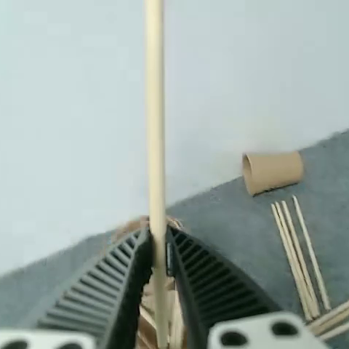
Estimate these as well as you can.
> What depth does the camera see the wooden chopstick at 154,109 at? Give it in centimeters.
11.3 centimeters
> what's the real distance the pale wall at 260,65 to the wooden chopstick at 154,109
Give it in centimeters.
41.6 centimeters
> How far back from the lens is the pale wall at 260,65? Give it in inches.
19.0 inches
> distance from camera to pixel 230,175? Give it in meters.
0.594 meters
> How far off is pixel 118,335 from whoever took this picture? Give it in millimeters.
83 millimeters
